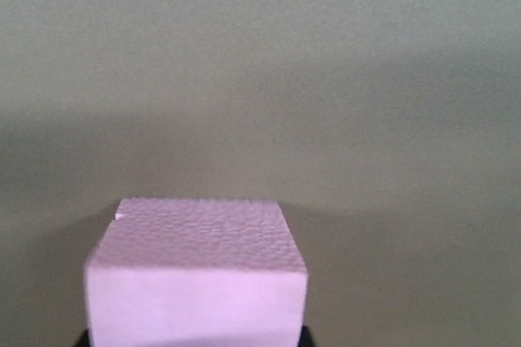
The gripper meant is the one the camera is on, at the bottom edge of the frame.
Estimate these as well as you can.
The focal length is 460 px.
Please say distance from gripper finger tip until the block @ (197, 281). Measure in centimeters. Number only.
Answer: 5.6
